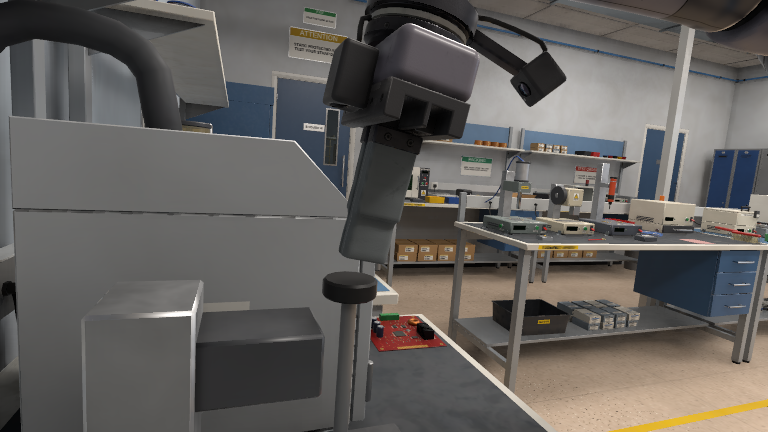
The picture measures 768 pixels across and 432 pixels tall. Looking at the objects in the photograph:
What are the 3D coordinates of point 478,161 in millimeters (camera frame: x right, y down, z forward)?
(1154, -666, 5031)

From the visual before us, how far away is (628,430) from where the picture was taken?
6.623 feet

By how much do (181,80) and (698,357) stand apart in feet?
12.068

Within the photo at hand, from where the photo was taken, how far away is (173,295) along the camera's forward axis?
233mm

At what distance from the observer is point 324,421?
19.16 inches

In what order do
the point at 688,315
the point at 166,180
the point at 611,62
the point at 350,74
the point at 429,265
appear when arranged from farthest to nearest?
the point at 611,62
the point at 429,265
the point at 688,315
the point at 166,180
the point at 350,74

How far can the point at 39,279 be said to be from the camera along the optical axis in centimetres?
37.2

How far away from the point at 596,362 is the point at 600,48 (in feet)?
14.382

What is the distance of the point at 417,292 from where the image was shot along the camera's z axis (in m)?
3.990

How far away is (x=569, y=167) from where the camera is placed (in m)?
5.515

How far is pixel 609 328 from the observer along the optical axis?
110.79 inches

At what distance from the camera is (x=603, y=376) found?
8.391 ft

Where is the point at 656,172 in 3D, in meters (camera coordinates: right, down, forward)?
(4.026, -0.643, 6.086)

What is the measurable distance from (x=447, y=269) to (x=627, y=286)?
2093 mm

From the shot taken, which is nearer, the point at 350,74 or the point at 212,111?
the point at 350,74

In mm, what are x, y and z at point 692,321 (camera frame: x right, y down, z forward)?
(2330, 797, 3111)

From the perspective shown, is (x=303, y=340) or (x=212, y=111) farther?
(x=212, y=111)

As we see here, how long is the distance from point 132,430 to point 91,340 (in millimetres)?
52

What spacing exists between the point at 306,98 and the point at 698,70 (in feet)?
18.990

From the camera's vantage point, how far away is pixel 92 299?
38.9cm

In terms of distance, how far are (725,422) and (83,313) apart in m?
2.890

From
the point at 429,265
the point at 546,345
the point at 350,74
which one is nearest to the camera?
the point at 350,74
